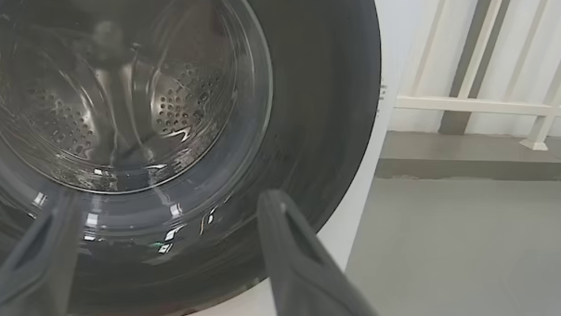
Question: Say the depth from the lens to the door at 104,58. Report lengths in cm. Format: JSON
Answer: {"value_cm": 41.9}

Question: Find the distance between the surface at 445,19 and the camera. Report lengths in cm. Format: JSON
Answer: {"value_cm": 157.7}

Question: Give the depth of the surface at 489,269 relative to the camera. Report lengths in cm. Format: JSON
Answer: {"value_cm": 114.3}

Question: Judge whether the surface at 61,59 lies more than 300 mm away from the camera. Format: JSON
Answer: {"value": true}

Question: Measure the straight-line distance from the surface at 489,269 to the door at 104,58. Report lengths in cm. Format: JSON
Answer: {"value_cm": 101.1}

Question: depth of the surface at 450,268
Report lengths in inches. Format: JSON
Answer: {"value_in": 44.1}

